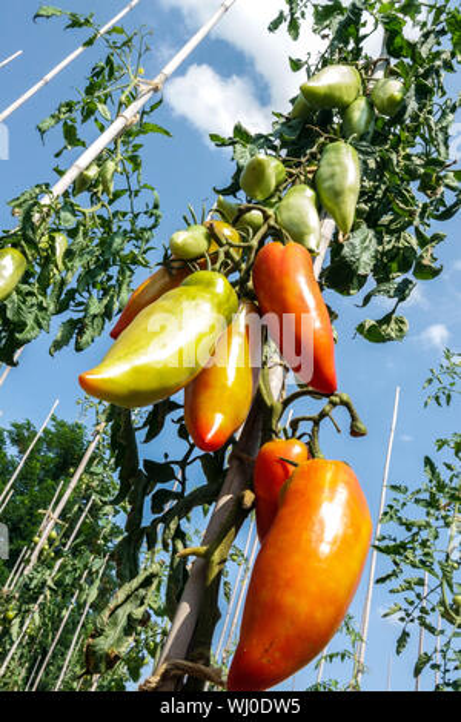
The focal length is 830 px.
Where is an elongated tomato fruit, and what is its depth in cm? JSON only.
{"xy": [301, 576], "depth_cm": 45.1}
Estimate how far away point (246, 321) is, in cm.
59.5
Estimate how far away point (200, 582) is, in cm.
51.0
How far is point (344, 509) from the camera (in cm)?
48.4
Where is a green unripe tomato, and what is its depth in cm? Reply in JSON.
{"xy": [338, 183], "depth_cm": 67.0}
